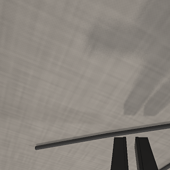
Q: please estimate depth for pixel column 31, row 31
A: 90 mm
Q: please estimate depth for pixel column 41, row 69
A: 103 mm
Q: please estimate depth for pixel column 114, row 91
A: 105 mm
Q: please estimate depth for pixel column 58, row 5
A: 81 mm
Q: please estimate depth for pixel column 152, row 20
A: 77 mm
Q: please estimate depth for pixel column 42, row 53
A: 97 mm
